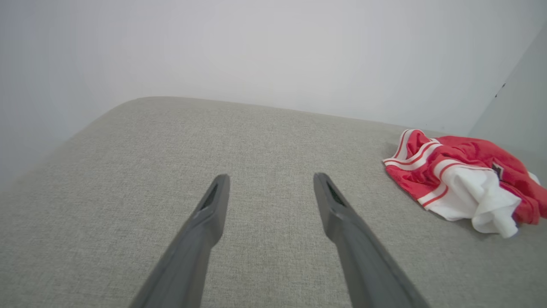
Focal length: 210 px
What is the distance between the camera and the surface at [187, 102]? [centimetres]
Around 45.4 cm.

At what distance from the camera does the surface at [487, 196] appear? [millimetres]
221 mm or so.

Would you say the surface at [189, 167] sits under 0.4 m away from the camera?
yes

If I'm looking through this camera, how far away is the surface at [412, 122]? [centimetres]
Roughly 66.1 cm from the viewpoint.

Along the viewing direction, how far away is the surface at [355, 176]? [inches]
It's about 11.5 in away.

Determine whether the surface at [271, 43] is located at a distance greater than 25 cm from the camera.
yes

